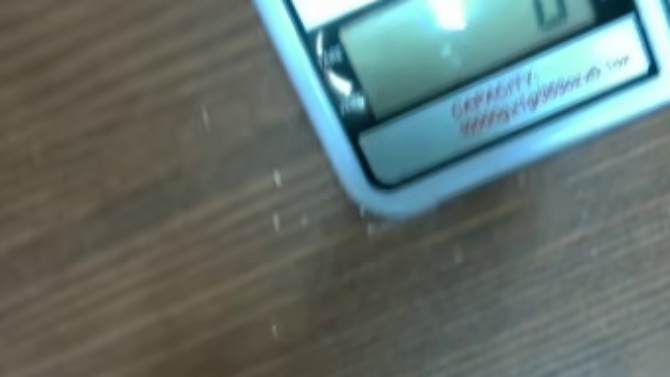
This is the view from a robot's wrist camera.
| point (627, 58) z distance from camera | 13.3 centimeters. |
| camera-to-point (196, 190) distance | 16.6 centimeters. |
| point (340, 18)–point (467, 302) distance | 7.4 centimeters. |
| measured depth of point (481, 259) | 15.6 centimeters. |
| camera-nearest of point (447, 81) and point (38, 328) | Point (447, 81). |
